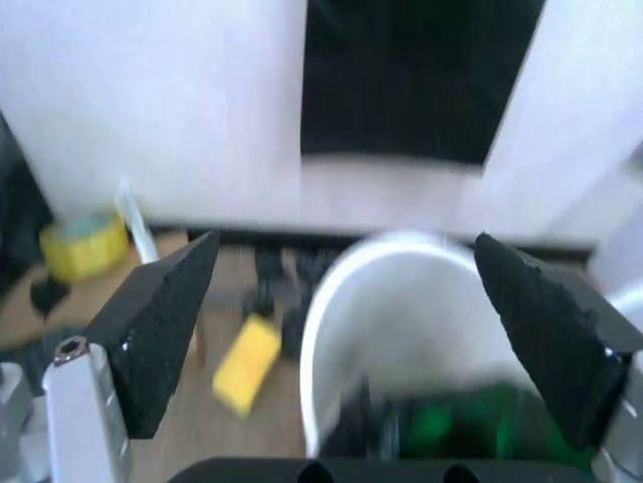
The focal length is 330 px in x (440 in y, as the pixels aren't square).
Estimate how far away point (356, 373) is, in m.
0.461
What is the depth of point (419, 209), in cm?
64.8
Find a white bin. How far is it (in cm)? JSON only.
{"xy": [403, 316], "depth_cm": 43.1}
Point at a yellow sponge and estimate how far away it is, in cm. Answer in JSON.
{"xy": [237, 379], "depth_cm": 51.9}
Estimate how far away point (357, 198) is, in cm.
62.8
